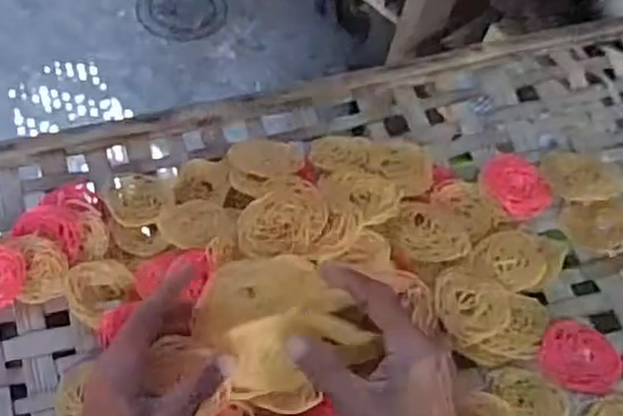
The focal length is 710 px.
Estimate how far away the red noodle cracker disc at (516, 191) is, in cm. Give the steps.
Endpoints: (490, 158), (544, 212)
Actual span ≈ 7.8 cm
Span in pixels = √((544 - 490)² + (212 - 158)²) = 76 px
Depth = focal length · actual span / span in pixels = 710 · 7.8 / 76 = 72.9 cm
